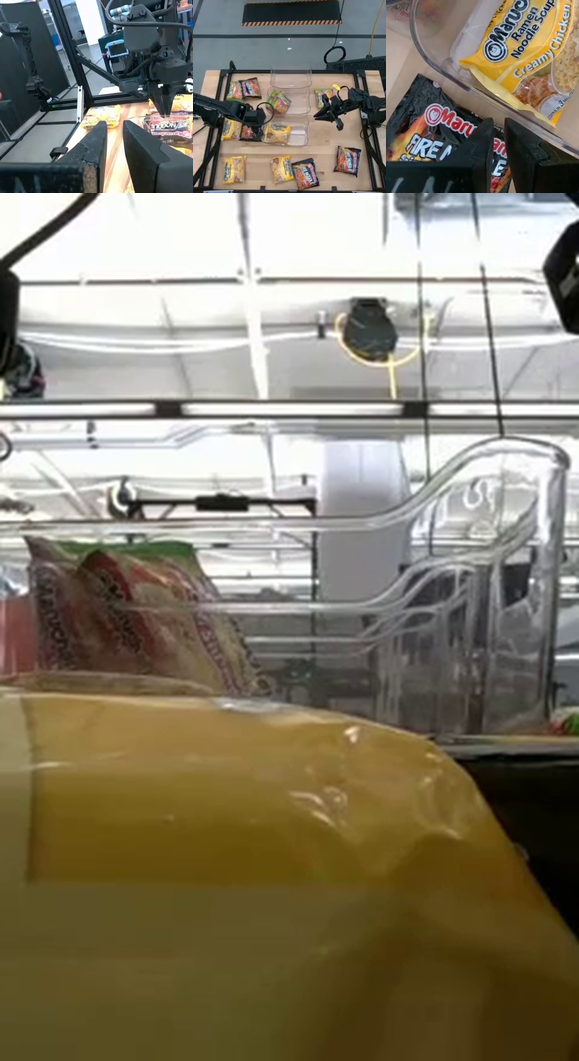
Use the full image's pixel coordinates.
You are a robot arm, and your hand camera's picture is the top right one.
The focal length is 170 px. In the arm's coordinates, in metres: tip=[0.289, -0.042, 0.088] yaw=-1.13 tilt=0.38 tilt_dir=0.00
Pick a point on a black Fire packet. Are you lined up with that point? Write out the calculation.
Black Fire packet: at (427, 136)
Going straight down, the gripper lands at: (479, 113)
Offset right in the picture: about -0.055 m
Offset up in the picture: about -0.019 m
Picture right, in the arm's axes = (cos(yaw), sin(yaw)) = (cos(-1.13), sin(-1.13)) = (0.427, -0.904)
Picture up, in the arm's axes = (-sin(yaw), cos(yaw)) = (0.904, 0.427)
Move = offset right * picture right + offset up * picture up = -0.055 * (0.427, -0.904) + (-0.019) * (0.904, 0.427) = (-0.041, 0.042) m
Target = tip + move = (0.289, -0.042) + (-0.041, 0.042) = (0.248, 0.000) m
Length of the move = sqrt((-0.041)^2 + 0.042^2) = 0.059 m
Lined up (within 0.02 m)? 0.059 >= 0.02, so no
